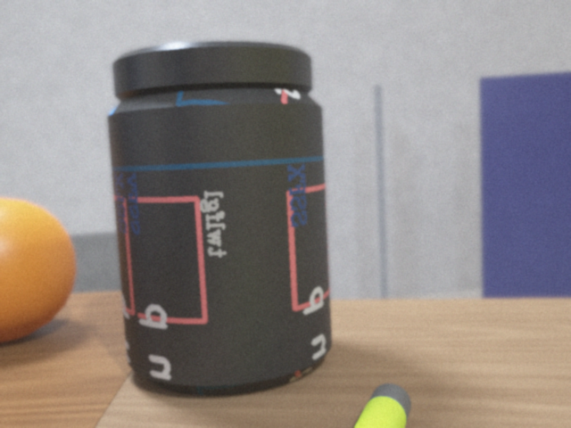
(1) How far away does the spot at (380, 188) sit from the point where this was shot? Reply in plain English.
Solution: 266.3 centimeters.
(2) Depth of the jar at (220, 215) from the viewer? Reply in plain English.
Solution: Its depth is about 18.3 centimeters.
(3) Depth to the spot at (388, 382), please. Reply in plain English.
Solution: The spot at (388, 382) sits about 20.1 centimeters away.
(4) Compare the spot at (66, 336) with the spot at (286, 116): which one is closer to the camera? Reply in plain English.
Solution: The spot at (286, 116) is closer.
